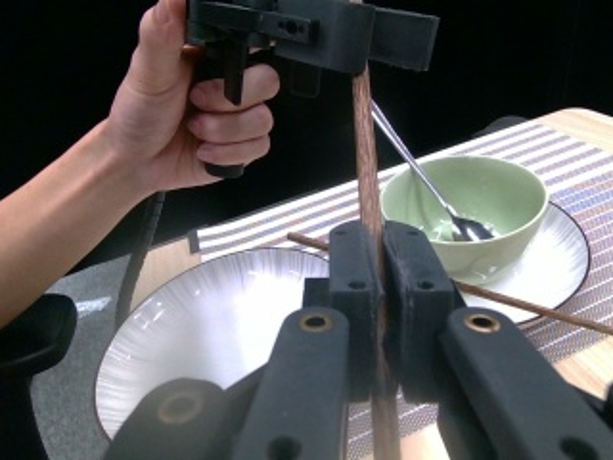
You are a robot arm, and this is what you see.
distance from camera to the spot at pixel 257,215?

Approximately 479 millimeters

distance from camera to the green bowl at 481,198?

Approximately 342 millimeters

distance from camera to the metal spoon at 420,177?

Approximately 346 millimeters

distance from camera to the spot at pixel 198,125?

Approximately 238 millimeters

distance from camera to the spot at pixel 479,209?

Approximately 346 millimeters

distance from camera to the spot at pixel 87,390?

Approximately 1180 millimeters

